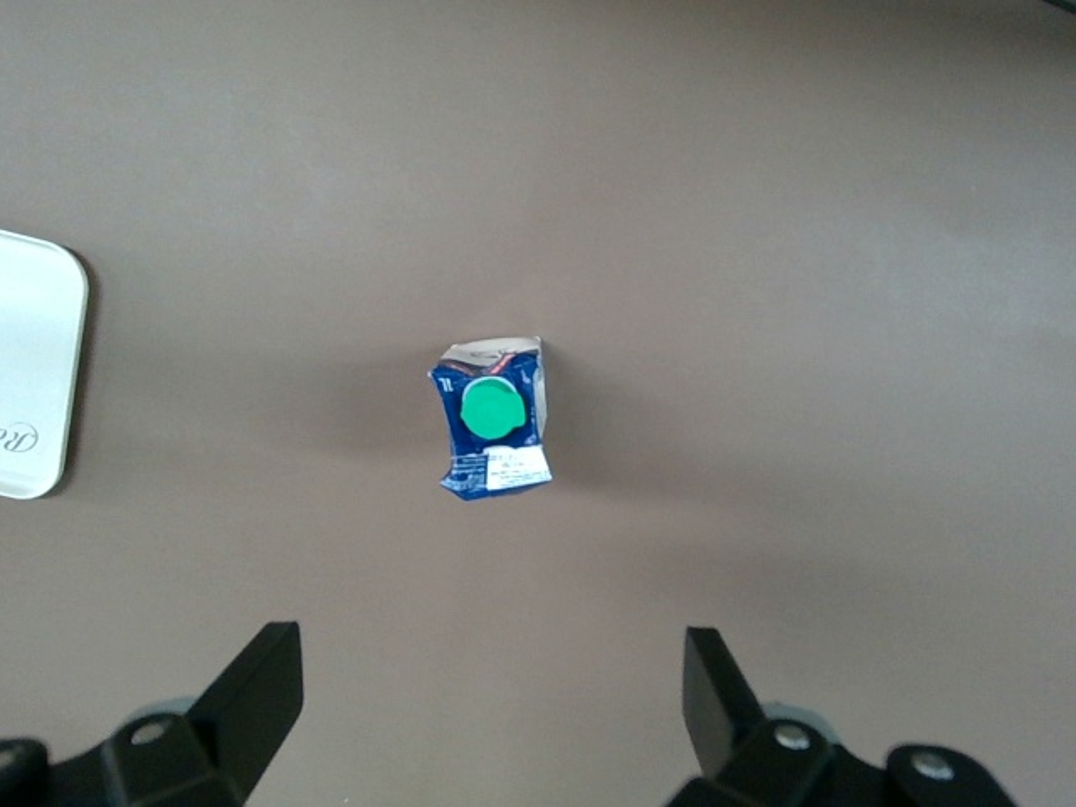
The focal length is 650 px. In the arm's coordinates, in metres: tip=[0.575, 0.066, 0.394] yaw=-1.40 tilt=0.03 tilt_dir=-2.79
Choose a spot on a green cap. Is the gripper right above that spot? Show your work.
Green cap: pixel (495, 411)
Where the gripper would land: (517, 462)
Offset right in the image ≈ -0.011 m
Offset up in the image ≈ 0.029 m
Image right, in the arm's axes = (cos(yaw), sin(yaw)) = (cos(-1.40), sin(-1.40)) = (0.170, -0.985)
Image up, in the arm's axes = (-sin(yaw), cos(yaw)) = (0.985, 0.170)
Move = offset right · image right + offset up · image up = -0.011 · (0.170, -0.985) + 0.029 · (0.985, 0.170) = (0.027, 0.016) m
Target = tip + move = (0.575, 0.066) + (0.027, 0.016) = (0.602, 0.082) m
Distance to move = √(0.027² + 0.016²) = 0.031 m
Lined up (within 0.02 m)? 0.031 ≥ 0.02, so no
